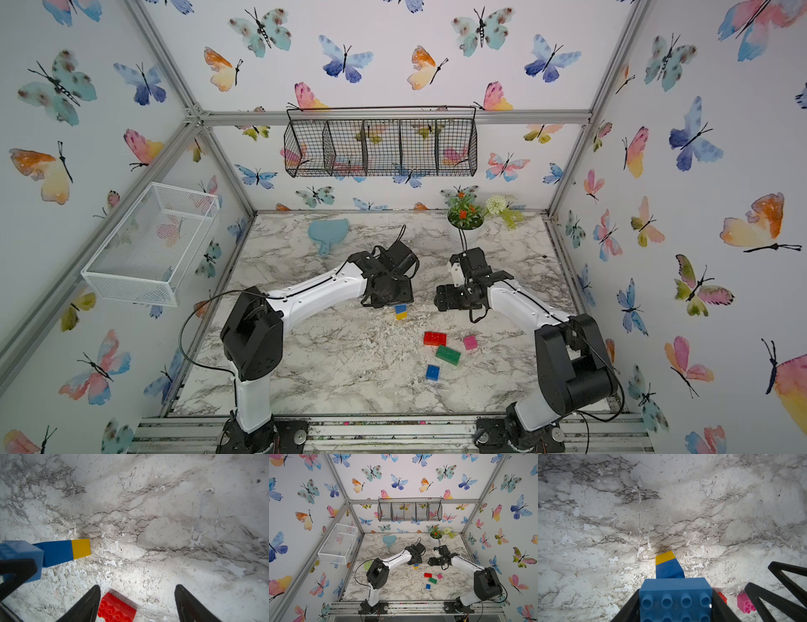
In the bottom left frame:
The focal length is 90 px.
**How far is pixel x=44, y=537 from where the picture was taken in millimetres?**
238 millimetres or so.

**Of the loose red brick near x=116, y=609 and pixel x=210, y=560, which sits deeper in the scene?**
The loose red brick near x=116, y=609, I'd say.

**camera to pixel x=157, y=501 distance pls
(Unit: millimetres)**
Its depth is about 151 millimetres.

